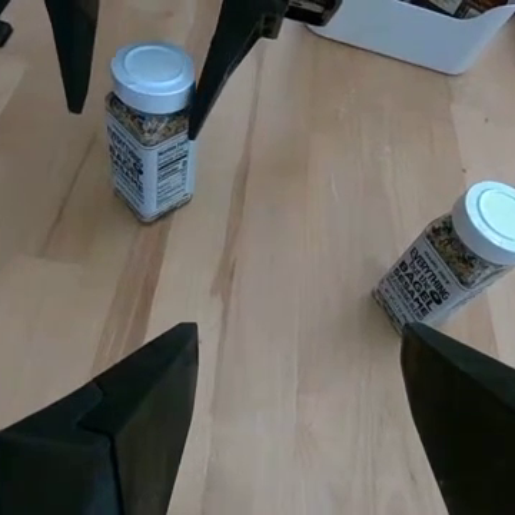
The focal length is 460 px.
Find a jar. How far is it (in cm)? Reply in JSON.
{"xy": [479, 241], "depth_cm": 22.7}
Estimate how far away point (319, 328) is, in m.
0.299
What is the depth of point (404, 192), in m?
0.377
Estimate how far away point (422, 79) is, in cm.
46.6
